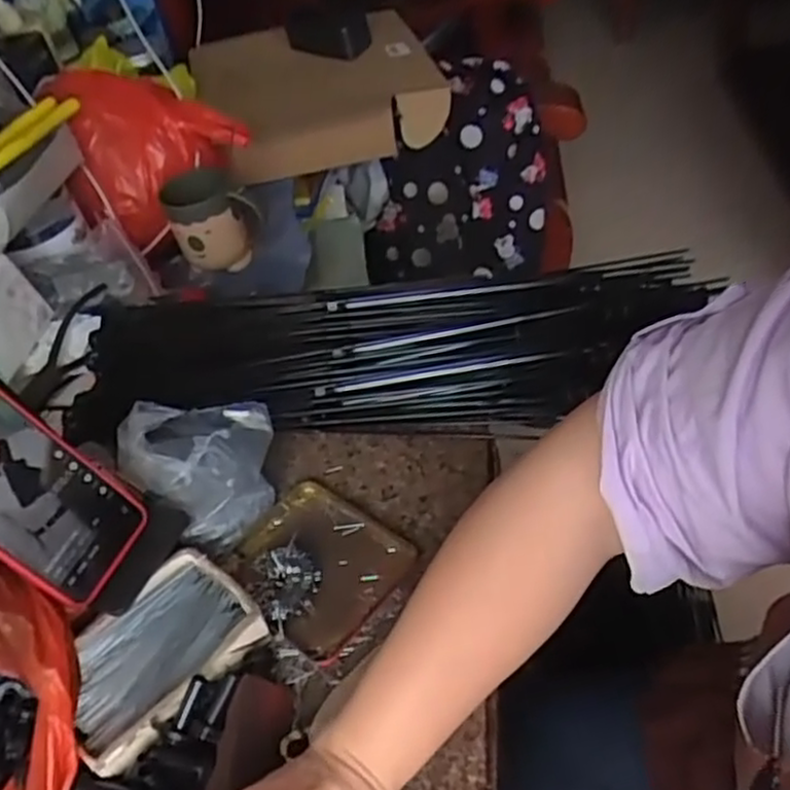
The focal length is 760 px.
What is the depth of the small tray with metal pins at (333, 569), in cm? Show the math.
Edge pixels: (365, 513), (269, 626)
Real size ≈ 10.4 cm
Size in the image = √((365 − 269)² + (626 − 513)²) = 148 px
Depth = focal length × real size ÷ size in the image = 760 × 10.4 ÷ 148 = 53.4 cm
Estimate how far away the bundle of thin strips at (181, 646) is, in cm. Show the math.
Edge pixels: (80, 754), (249, 594)
Real size ≈ 14.6 cm
Size in the image = √((249 − 80)² + (754 − 594)²) = 233 px
Depth = focal length × real size ÷ size in the image = 760 × 14.6 ÷ 233 = 47.6 cm
